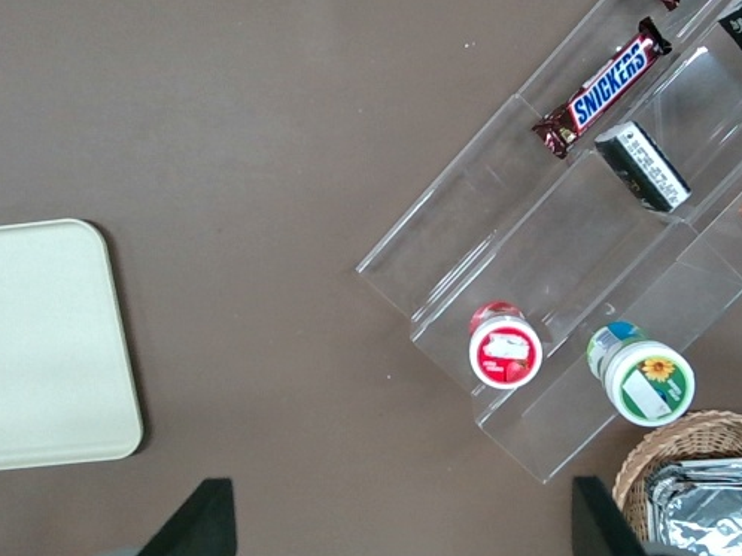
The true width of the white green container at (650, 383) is 5.1 centimeters.
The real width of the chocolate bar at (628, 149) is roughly 3.7 centimeters.
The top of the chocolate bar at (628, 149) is 14.4 centimeters above the tabletop.
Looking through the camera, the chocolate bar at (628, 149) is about 43.6 centimeters away.
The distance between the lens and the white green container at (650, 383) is 37.1 centimeters.
